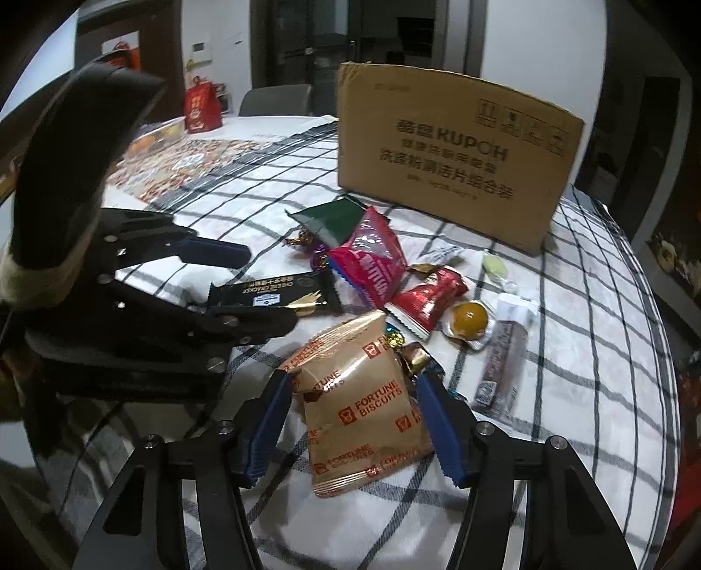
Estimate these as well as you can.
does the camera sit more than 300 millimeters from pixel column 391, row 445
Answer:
no
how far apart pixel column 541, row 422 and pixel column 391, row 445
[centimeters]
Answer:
10.0 centimeters
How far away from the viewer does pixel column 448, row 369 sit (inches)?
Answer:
6.0 inches
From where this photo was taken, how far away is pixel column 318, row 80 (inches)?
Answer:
52.5 inches
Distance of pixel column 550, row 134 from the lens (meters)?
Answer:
0.143 meters
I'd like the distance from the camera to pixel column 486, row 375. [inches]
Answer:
5.4 inches
